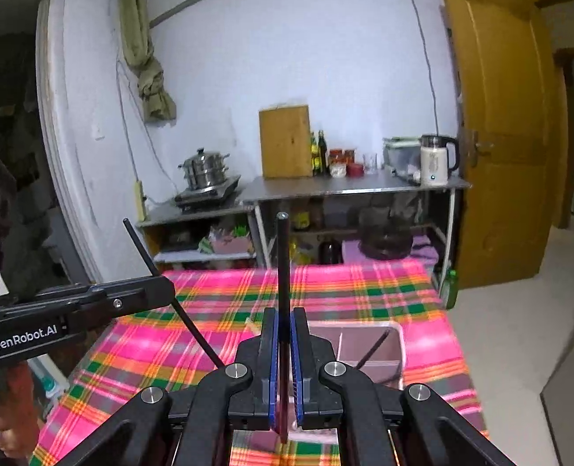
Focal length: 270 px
the spot at (160, 95) farther than the spot at (196, 287) by: 83 centimetres
range to the spot at (207, 305): 62 centimetres
the spot at (471, 77) camera range: 100 centimetres
dist the spot at (112, 200) to the spot at (471, 77): 204 centimetres
range to the spot at (338, 108): 153 centimetres
the spot at (425, 43) distance from lens: 124 centimetres
the spot at (112, 200) depth value: 127 centimetres
